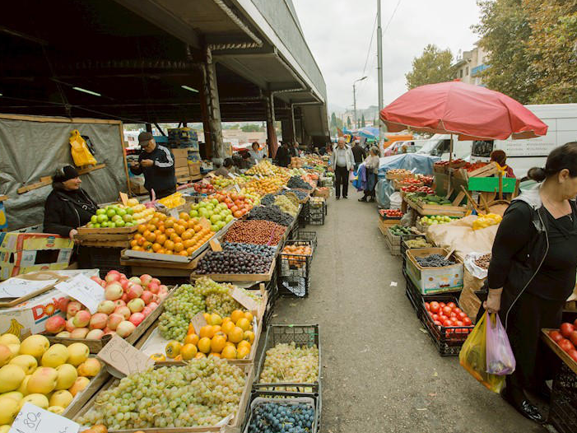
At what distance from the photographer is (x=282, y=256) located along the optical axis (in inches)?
188

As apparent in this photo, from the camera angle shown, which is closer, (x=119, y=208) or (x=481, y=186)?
(x=119, y=208)

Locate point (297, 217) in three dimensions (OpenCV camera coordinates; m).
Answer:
(0.23, 0.03, 7.54)

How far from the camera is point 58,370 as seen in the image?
2.09m

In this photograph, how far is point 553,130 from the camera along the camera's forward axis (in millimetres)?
9191

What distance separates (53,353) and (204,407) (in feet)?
3.40

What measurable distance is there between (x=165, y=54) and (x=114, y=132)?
185 inches

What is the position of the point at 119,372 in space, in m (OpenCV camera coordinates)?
(-1.09, 1.01, 2.21)

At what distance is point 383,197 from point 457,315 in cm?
650

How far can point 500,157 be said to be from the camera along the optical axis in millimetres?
5866

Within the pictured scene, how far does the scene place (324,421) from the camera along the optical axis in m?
2.78

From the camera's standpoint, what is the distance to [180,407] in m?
1.90

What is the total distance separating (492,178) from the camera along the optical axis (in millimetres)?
5423

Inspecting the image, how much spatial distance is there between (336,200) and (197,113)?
50.1ft

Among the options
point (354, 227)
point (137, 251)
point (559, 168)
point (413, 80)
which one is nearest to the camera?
point (559, 168)

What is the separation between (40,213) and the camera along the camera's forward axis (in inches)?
201

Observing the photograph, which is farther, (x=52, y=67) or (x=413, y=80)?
(x=413, y=80)

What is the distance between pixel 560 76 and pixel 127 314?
16941mm

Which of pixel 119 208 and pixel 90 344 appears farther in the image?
pixel 119 208

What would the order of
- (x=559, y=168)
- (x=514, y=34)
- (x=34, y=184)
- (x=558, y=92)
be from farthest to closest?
(x=514, y=34) → (x=558, y=92) → (x=34, y=184) → (x=559, y=168)

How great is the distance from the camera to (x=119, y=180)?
6751mm

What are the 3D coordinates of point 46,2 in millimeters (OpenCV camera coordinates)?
(-4934, -4399, 7026)

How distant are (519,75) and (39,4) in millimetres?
20786
